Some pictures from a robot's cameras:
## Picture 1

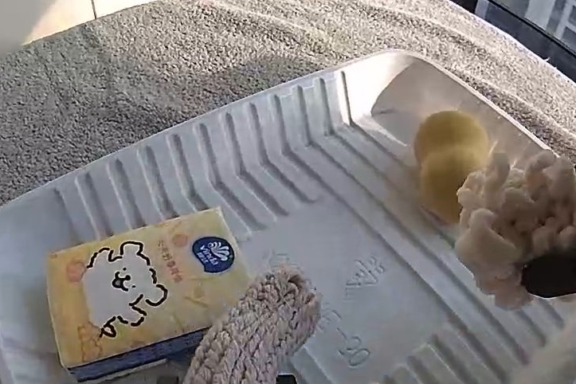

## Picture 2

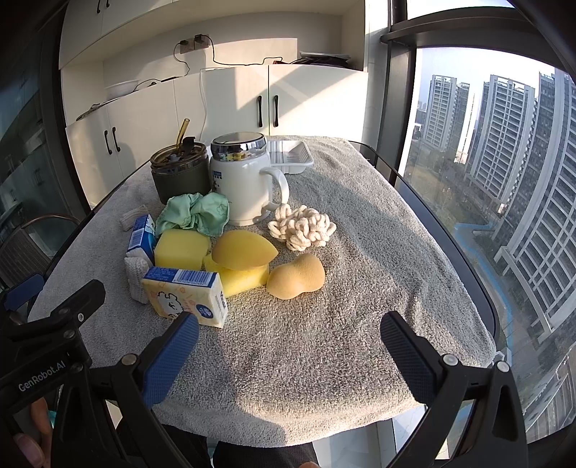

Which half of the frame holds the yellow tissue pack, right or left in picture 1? left
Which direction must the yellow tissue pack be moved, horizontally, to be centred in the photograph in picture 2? right
